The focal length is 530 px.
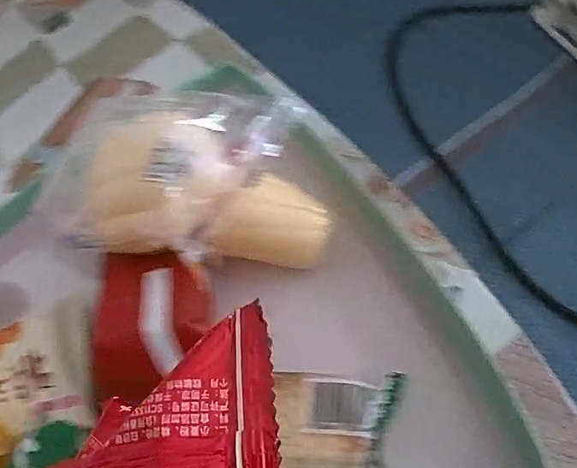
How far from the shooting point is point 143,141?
0.577 ft

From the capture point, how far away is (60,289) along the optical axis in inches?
9.31

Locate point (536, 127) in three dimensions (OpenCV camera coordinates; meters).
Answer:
(0.124, -0.059, 0.239)

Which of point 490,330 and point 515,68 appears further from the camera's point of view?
point 515,68

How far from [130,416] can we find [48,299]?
16.0 cm

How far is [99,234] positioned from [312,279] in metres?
0.085

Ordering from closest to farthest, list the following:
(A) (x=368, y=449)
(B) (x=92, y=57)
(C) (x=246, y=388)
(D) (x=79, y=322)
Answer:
(C) (x=246, y=388), (A) (x=368, y=449), (D) (x=79, y=322), (B) (x=92, y=57)

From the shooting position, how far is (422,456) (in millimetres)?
170

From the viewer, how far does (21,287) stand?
24.2 centimetres

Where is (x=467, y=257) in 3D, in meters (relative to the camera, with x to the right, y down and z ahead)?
(0.074, 0.006, 0.209)

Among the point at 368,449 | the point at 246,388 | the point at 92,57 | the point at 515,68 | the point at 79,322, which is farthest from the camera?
the point at 92,57

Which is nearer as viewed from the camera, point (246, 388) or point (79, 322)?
point (246, 388)

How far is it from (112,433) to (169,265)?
0.097m

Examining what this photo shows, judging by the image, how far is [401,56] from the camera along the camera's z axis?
27.4 centimetres

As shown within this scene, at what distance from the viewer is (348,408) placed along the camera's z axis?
0.164 meters

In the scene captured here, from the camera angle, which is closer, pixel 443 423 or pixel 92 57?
pixel 443 423

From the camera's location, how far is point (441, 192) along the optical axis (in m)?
0.227

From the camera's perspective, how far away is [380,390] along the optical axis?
18.5 centimetres

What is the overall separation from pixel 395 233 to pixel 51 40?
31.1 cm

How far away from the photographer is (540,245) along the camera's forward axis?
208mm

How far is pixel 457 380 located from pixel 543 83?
170mm

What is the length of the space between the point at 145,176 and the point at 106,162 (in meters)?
0.021

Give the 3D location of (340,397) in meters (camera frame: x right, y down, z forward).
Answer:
(0.018, 0.052, 0.167)
